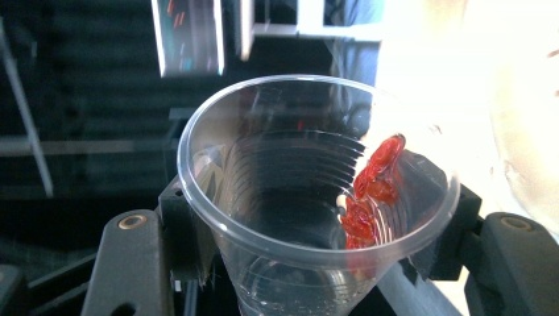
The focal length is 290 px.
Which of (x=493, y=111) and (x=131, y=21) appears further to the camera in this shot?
(x=131, y=21)

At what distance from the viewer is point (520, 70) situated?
0.246 m

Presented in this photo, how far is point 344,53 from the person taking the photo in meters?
1.969

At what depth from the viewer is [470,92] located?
0.297m

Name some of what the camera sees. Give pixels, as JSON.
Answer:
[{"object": "clear plastic cup", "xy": [277, 173]}]

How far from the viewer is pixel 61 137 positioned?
2020 millimetres

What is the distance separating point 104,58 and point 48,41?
351mm

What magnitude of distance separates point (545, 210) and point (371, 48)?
5.233 ft

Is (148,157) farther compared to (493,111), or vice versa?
(148,157)

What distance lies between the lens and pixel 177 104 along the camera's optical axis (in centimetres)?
195.7

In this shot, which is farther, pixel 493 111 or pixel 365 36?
pixel 365 36

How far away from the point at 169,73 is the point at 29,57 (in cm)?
92.3

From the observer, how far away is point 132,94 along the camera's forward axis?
6.314 ft

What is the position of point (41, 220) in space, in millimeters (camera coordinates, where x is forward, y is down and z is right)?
(2110, 463, -1771)

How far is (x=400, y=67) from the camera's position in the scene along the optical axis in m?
0.411

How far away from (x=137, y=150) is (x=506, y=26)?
2191 millimetres

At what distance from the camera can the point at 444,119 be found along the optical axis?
335 millimetres

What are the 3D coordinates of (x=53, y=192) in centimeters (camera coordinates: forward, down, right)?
(214.8, 26.1, -171.3)
